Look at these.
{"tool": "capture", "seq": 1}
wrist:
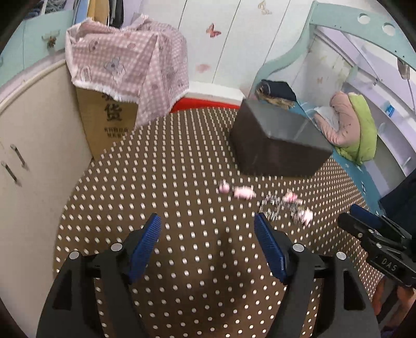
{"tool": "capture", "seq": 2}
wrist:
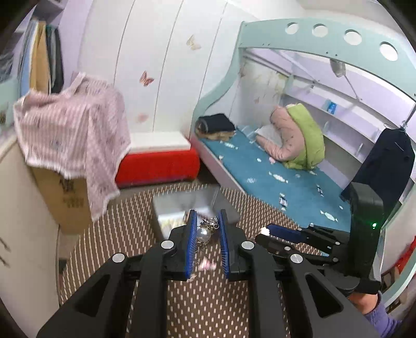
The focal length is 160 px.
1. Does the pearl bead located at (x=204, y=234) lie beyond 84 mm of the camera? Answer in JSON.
{"estimate": true}
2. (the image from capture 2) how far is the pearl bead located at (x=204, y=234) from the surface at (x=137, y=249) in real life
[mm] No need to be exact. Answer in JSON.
{"estimate_mm": 201}
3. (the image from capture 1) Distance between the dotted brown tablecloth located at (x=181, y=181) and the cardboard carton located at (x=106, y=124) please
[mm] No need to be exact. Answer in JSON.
{"estimate_mm": 795}
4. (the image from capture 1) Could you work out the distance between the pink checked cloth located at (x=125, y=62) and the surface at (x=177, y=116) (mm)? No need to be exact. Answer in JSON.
{"estimate_mm": 484}
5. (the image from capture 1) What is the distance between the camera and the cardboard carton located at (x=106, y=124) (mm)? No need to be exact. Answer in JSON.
{"estimate_mm": 713}
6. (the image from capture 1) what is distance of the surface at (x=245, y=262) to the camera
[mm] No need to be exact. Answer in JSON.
{"estimate_mm": 138}
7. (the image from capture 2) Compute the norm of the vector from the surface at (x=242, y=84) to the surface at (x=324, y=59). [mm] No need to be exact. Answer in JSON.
{"estimate_mm": 1136}
